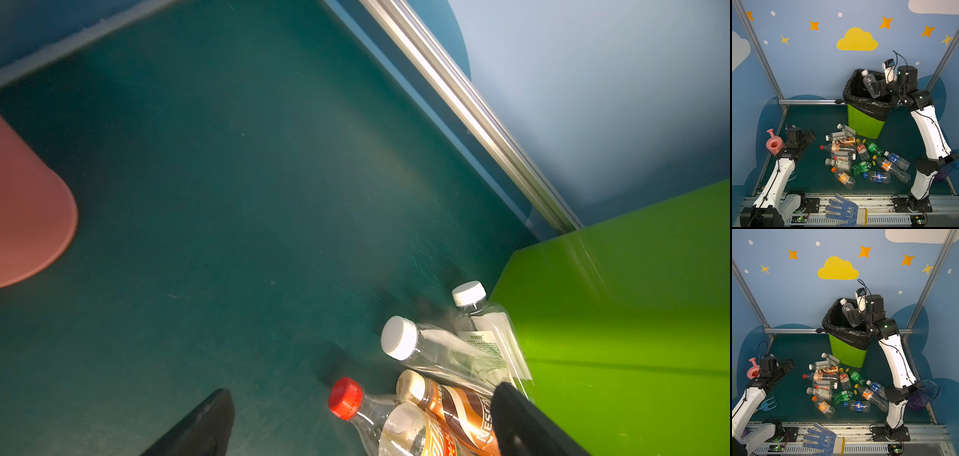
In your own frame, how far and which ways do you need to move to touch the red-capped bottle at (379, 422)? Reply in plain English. To get to the red-capped bottle at (379, 422): 0.021 meters right, 0.144 meters down and 0.078 meters forward.
